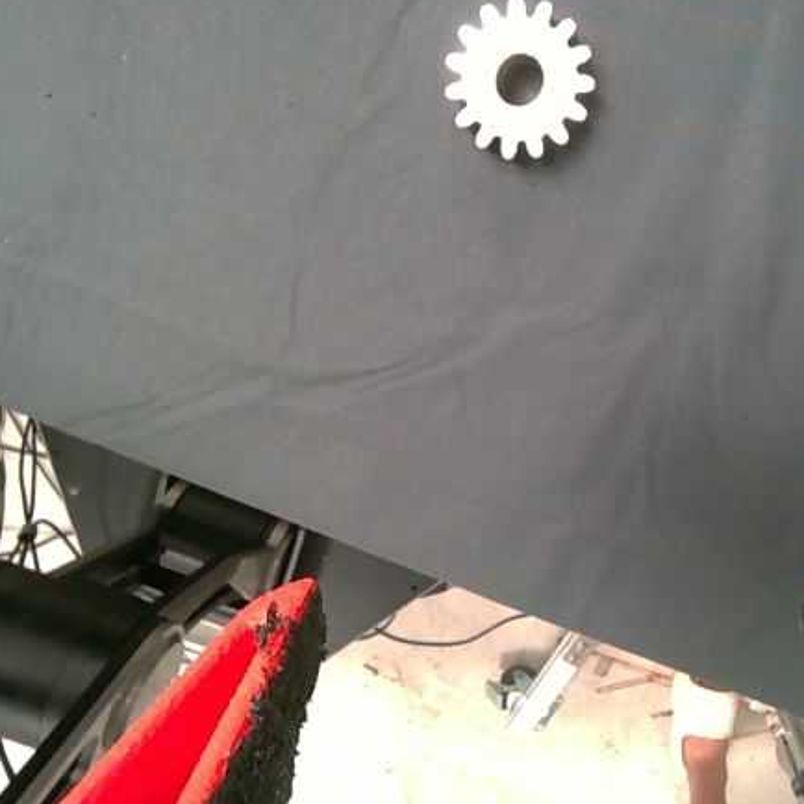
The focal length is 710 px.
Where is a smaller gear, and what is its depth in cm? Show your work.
Pixel: (510, 36)
Edges: (458, 76), (590, 76)
Span in pixels = 590 - 458 = 132 px
Real span ≈ 4.8 cm
Distance = focal length * real span / span in pixels = 710 * 4.8 / 132 = 25.8 cm
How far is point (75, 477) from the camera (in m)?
0.997
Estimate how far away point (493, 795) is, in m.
1.527
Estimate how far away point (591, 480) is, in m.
0.317
